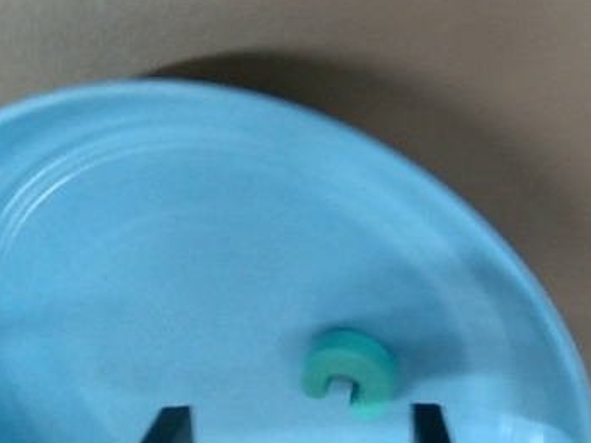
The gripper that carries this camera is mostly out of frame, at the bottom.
From the wrist cam's point of view, where is the blue plate at x=118, y=251 relative to the gripper's aim, horizontally and vertically?
a) left: 5.1 cm and up: 4.4 cm
b) left: 5.1 cm and down: 4.4 cm
c) right: 5.1 cm and up: 4.4 cm
d) right: 5.1 cm and down: 4.4 cm
a
